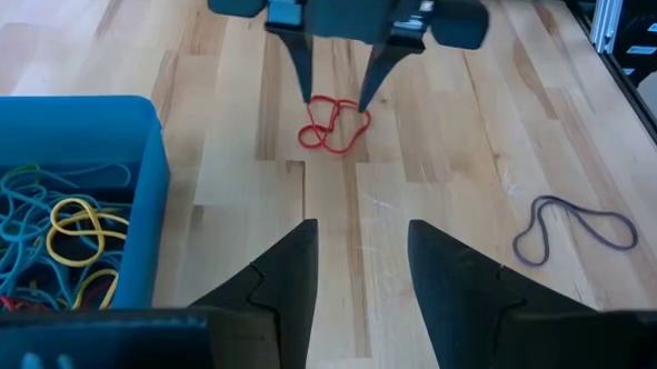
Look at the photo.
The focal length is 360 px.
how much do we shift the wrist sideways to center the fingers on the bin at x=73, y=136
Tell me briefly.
For the bin at x=73, y=136: 20.4 cm left.
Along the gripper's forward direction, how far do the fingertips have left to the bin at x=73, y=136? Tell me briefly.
Estimated 16.2 cm.
